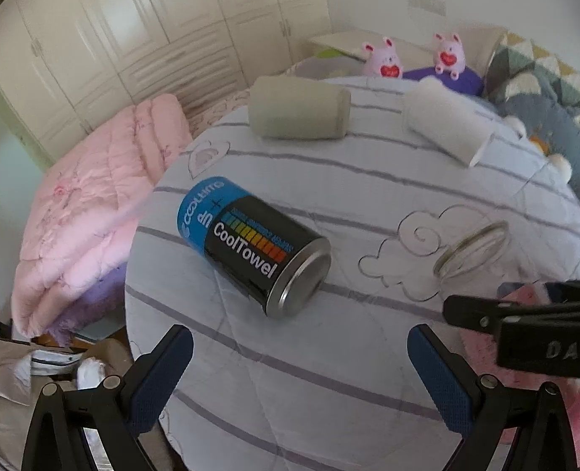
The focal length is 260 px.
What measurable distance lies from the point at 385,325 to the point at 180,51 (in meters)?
1.862

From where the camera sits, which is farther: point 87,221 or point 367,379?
point 87,221

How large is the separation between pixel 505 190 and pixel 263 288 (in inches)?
10.05

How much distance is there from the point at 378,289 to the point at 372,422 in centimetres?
9.5

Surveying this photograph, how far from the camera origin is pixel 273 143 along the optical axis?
0.951 ft

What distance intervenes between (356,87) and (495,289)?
13.11 inches

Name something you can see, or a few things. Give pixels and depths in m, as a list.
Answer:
- bench (346, 379): 0.147 m

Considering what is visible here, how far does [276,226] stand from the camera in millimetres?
157

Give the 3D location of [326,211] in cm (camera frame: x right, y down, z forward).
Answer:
(3.1, -2.1, 22.4)

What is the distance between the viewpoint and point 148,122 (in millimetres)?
938

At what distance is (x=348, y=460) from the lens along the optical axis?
11.4cm

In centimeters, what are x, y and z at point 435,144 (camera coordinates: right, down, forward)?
(16.3, -10.6, 24.7)

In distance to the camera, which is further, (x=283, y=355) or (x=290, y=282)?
(x=283, y=355)

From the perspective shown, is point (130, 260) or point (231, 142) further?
point (231, 142)

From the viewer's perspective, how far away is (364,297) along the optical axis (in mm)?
177

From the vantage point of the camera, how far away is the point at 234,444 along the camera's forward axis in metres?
0.131

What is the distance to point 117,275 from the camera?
0.705m

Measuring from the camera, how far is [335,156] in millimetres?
261
